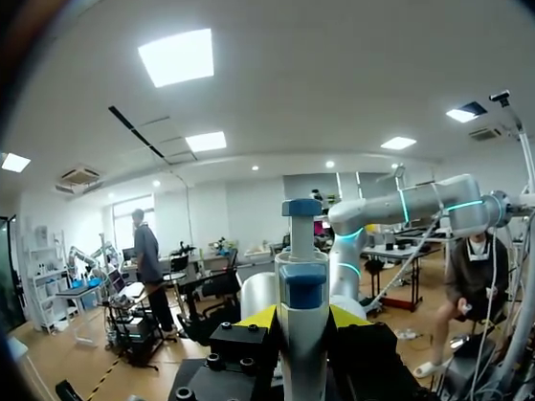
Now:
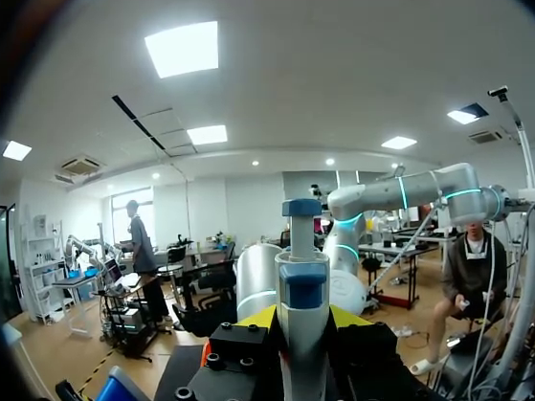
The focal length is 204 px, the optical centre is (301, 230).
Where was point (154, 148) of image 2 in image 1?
[153, 157]
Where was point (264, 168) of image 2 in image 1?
[264, 173]
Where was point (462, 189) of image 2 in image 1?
[464, 201]
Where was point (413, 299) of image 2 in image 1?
[417, 300]
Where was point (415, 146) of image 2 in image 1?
[415, 146]
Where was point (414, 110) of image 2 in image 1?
[413, 111]
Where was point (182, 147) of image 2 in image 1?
[181, 155]
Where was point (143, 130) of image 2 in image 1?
[141, 139]
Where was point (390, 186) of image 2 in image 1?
[391, 200]
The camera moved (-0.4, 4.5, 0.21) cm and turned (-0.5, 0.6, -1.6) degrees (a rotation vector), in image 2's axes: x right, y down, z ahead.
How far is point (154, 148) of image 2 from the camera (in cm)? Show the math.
Same point in image 1: (153, 157)
Lens distortion: too large to triangulate
Depth by eye ≈ 254.0 cm
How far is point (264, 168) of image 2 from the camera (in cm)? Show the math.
Same point in image 1: (264, 173)
Lens distortion: small
Without the rotation = (264, 173) rotated by (0.5, -0.6, 1.6) degrees = (263, 170)
Shift in y = 170 − 168 = 2 px, too small to triangulate
Depth by eye ≈ 484.1 cm
